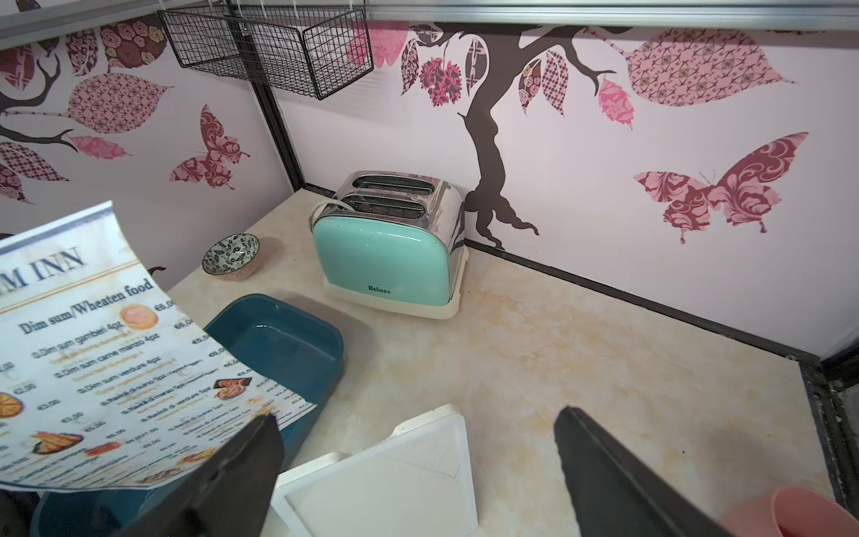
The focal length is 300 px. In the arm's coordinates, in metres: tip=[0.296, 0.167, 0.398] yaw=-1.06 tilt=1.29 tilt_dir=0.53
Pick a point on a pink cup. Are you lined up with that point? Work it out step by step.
Pink cup: pixel (774, 513)
Spot straight below the gripper: below the picture
Error right in the picture ≈ 0.315 m
Error up in the picture ≈ 0.026 m
Picture right, in the arm's axes = (cos(yaw), sin(yaw)) = (cos(-1.06), sin(-1.06)) = (0.489, -0.872)
Picture up, in the arm's axes = (-sin(yaw), cos(yaw)) = (0.872, 0.489)
Move = error right × picture right + error up × picture up = 0.315 × (0.489, -0.872) + 0.026 × (0.872, 0.489) = (0.177, -0.262) m
New position = tip + move = (0.296, 0.167) + (0.177, -0.262) = (0.473, -0.095) m
Distance to move = √(0.177² + (-0.262)²) = 0.316 m
Lined up (within 0.02 m)? 0.316 ≥ 0.02, so no
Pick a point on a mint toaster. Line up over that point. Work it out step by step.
Mint toaster: pixel (389, 230)
Spot straight below the gripper: below the picture
Error right in the picture ≈ -0.062 m
Error up in the picture ≈ 0.335 m
Picture right, in the arm's axes = (cos(yaw), sin(yaw)) = (cos(-1.06), sin(-1.06)) = (0.489, -0.872)
Picture up, in the arm's axes = (-sin(yaw), cos(yaw)) = (0.872, 0.489)
Move = error right × picture right + error up × picture up = -0.062 × (0.489, -0.872) + 0.335 × (0.872, 0.489) = (0.262, 0.218) m
New position = tip + move = (0.296, 0.167) + (0.262, 0.218) = (0.558, 0.385) m
Distance to move = √(0.262² + 0.218²) = 0.341 m
Lined up to begin with (within 0.02 m)? 0.341 ≥ 0.02, so no
